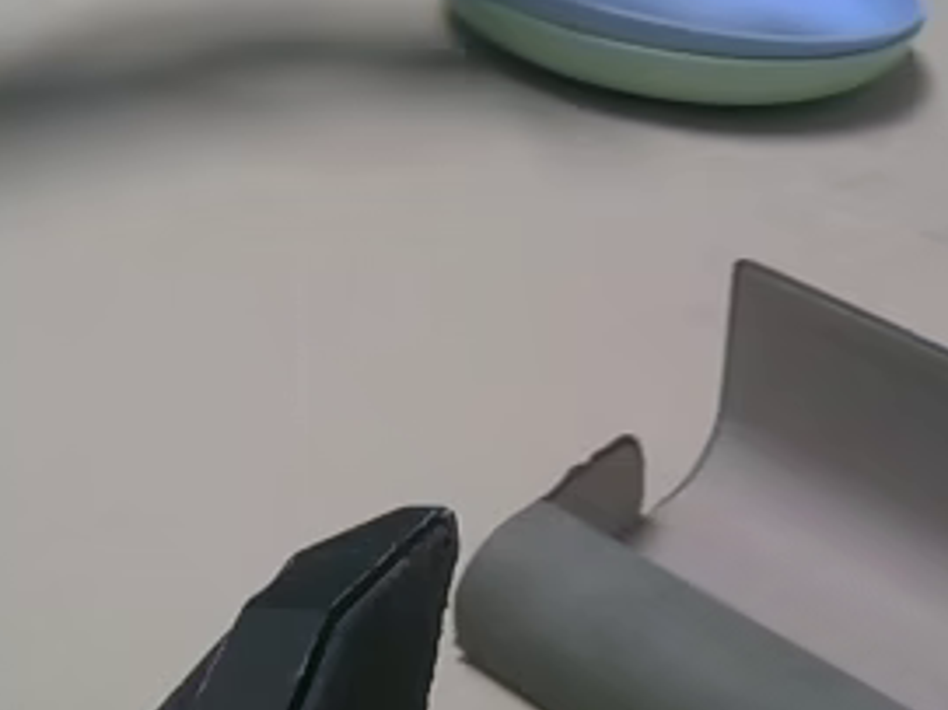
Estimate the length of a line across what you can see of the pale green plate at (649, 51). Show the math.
Real span ≈ 14.3 cm
Edge pixels: (467, 27), (869, 81)
Span in the image = sqrt((869 - 467)^2 + (81 - 27)^2) = 406 px
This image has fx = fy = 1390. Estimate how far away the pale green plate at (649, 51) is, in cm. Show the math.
Depth = focal length * real span / span in the image = 1390 * 14.3 / 406 = 49.0 cm
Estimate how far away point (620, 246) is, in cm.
38.9
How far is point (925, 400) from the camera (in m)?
0.268
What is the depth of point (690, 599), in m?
0.233
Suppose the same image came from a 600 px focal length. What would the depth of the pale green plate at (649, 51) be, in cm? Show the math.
Depth = focal length * real span / span in the image = 600 * 14.3 / 406 = 21.1 cm
